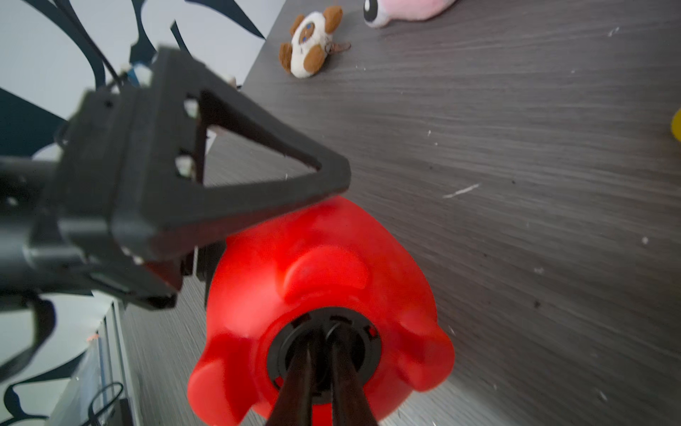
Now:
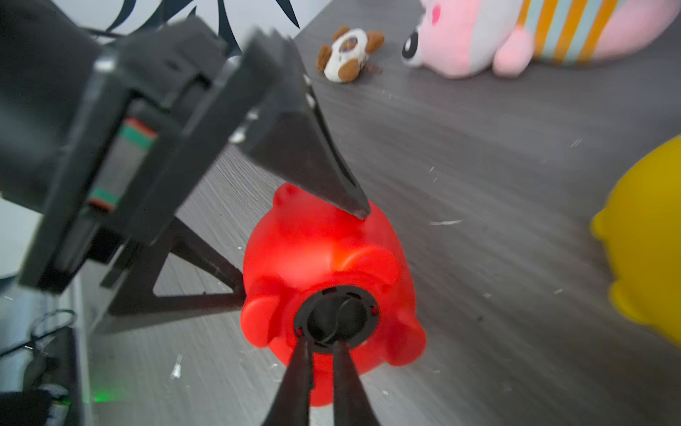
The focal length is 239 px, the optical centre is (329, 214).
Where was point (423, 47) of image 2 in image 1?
[384, 1]
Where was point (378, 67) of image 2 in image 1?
[345, 43]
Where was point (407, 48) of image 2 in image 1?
[367, 8]
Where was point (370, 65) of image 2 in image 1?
[335, 45]
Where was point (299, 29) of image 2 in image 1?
[264, 39]
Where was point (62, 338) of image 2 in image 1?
[117, 409]
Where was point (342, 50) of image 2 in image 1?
[301, 41]
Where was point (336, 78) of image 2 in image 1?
[304, 72]
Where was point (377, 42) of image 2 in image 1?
[336, 16]
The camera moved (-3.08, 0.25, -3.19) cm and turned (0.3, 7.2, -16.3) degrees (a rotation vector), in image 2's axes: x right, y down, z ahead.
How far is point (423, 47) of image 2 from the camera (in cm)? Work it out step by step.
In image 1: (384, 1)
Lens distortion: small, but non-square pixels can throw off triangulation
Estimated depth ≈ 27.0 cm
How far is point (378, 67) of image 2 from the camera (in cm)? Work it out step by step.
In image 1: (345, 43)
Lens distortion: small, but non-square pixels can throw off triangulation
Estimated depth ≈ 33.7 cm
